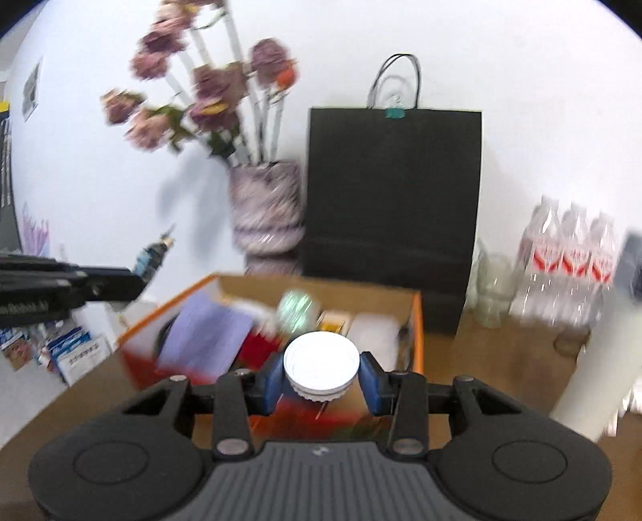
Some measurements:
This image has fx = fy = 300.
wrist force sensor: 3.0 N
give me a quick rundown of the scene The gripper is holding a round white lid in front of an open box of mixed items on a wooden surface. Behind the box are a vase of flowers and a big black paper bag, with clear plastic bottles off to the right. Another dark robot arm or tool reaches in from the left.
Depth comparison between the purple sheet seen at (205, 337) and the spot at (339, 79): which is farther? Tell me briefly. The spot at (339, 79) is the farther one.
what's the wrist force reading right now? 3.0 N
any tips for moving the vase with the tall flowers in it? Grip the vase body firmly, keep it upright and move slowly, since the tall flowers make it top-heavy.
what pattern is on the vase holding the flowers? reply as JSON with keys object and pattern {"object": "vase", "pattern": "marbled"}
